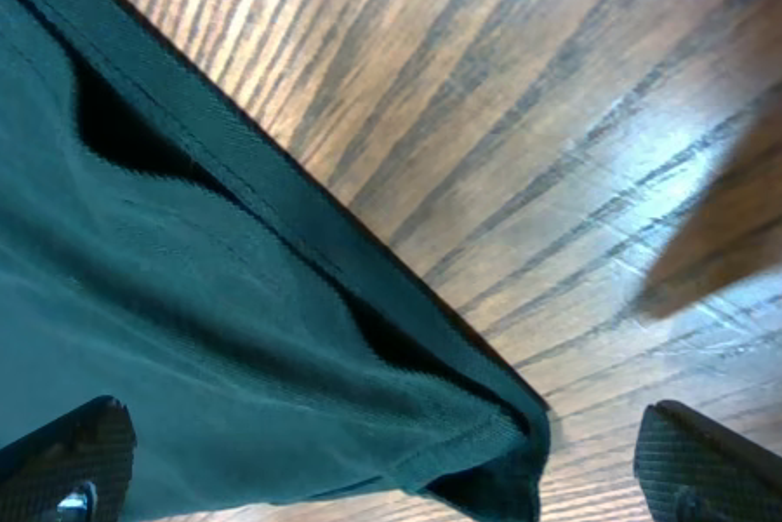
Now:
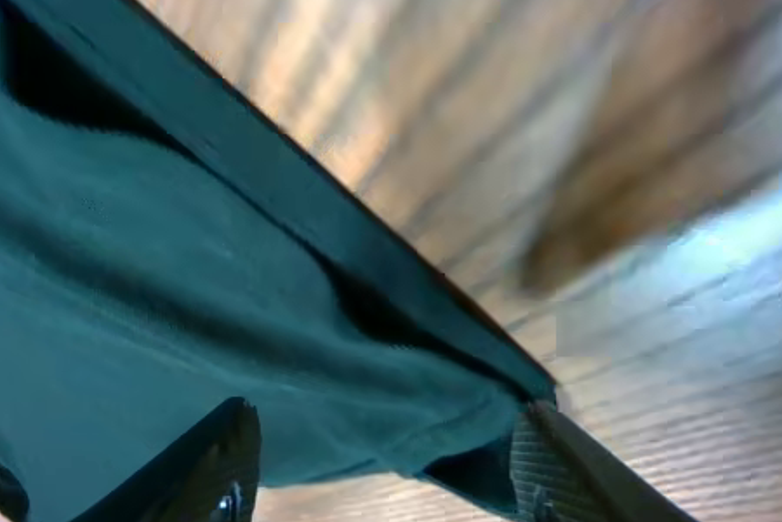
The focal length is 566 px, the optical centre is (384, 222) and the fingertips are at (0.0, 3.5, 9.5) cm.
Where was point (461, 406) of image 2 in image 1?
[462, 427]
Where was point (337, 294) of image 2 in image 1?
[356, 323]
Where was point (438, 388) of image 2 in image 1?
[442, 411]
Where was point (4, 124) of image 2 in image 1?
[68, 164]
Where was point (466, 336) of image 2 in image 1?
[471, 365]
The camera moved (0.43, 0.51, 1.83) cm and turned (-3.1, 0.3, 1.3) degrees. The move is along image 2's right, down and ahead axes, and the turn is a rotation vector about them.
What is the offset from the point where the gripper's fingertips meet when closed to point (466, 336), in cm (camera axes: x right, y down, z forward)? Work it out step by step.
Match in image 1: (471, 365)
Lens distortion: small
Corrected for the turn = (471, 365) rotated by (3.1, -0.3, -1.3) degrees = (470, 331)
Disparity in y = 331 - 336 = -5 px, too small to triangulate
Depth ~ 11.8 cm
Right of the camera = (x - centre x) * depth / focal length = (466 - 384) * 11.8 / 566 = 1.7 cm
Down from the camera = (y - centre y) * depth / focal length = (336 - 222) * 11.8 / 566 = 2.4 cm
Offset = (right, down, depth) - fingertips = (1.7, 2.4, 11.8) - (0.0, 3.5, 9.5) = (1.7, -1.1, 2.3) cm
Would closing now pinch that exact spot? no
